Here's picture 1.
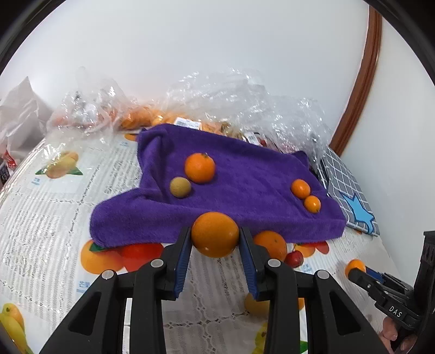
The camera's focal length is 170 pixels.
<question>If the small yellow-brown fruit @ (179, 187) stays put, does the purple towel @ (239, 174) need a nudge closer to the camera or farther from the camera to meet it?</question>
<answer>closer</answer>
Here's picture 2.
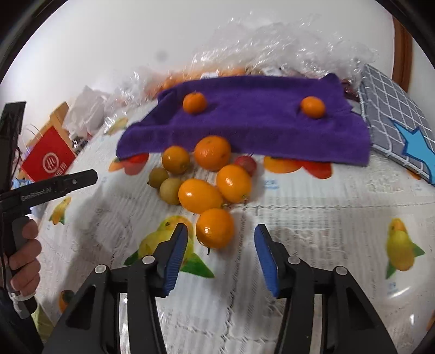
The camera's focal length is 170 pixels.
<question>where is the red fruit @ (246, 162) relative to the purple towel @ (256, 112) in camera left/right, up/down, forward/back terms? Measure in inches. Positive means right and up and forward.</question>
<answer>[-1.2, -3.8, -3.3]</answer>
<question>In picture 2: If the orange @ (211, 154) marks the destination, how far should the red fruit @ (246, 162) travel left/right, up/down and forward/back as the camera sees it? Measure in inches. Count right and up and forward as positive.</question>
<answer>[-1.4, 0.4, 0.3]</answer>
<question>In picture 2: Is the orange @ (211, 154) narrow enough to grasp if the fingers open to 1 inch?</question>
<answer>No</answer>
